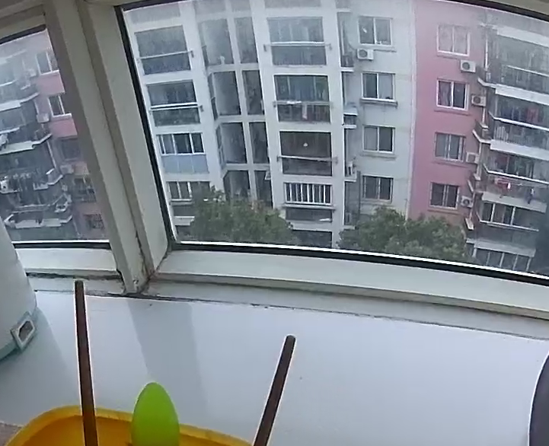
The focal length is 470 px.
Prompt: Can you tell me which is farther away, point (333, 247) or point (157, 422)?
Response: point (333, 247)

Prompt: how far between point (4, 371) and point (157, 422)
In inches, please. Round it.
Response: 13 inches

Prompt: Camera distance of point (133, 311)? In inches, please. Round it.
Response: 19 inches

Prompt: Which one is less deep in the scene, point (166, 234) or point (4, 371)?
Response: point (4, 371)

